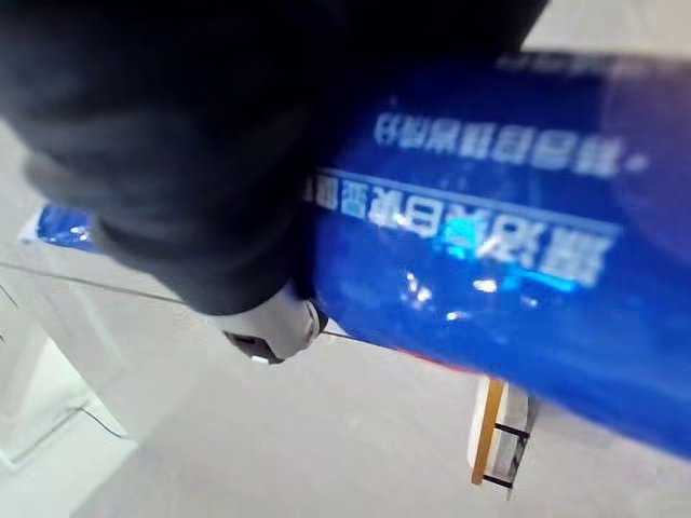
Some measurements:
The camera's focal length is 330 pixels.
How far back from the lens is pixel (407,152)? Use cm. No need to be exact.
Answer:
Maybe 6 centimetres.
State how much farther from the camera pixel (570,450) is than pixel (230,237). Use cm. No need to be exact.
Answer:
My estimate is 43 centimetres.
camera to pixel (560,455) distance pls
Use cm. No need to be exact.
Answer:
About 51 centimetres from the camera.
